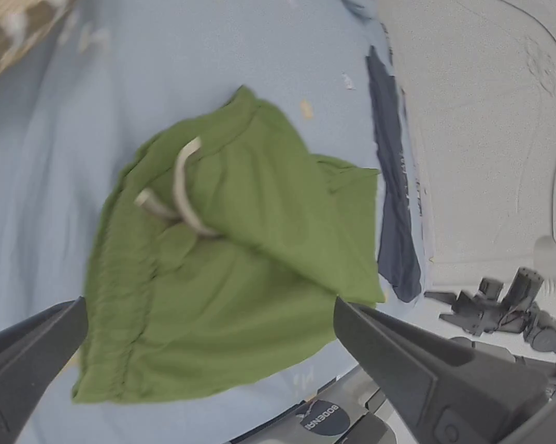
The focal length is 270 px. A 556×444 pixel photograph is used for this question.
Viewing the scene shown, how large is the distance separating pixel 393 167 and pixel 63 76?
0.730 meters

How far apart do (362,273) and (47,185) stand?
0.440m

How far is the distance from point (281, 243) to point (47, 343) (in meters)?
0.195

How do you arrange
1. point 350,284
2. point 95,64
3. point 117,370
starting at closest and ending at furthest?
1. point 117,370
2. point 95,64
3. point 350,284

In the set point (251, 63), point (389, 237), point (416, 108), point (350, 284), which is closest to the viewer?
point (251, 63)

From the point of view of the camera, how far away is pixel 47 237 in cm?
13.9

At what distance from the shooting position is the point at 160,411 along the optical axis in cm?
19.9

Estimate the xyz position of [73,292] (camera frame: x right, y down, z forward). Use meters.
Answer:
(-0.138, 0.056, 0.152)

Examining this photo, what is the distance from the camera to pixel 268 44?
0.341m

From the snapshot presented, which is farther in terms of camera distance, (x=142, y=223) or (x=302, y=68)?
(x=302, y=68)

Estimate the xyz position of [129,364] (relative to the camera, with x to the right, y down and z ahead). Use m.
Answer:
(-0.085, 0.091, 0.141)

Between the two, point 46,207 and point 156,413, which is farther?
point 156,413

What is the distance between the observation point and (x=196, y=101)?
240 millimetres

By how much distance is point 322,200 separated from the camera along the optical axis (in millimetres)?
322

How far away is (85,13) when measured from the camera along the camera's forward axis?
0.143 meters

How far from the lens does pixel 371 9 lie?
0.723 metres

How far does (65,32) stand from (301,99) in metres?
0.336

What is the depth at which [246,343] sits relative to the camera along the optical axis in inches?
8.98

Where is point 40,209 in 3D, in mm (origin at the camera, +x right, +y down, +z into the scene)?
(-156, -2, 135)

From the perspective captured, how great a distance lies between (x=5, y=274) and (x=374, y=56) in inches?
39.25

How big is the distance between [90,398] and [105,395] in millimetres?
10

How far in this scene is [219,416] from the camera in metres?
0.246

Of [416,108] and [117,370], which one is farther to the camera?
[416,108]
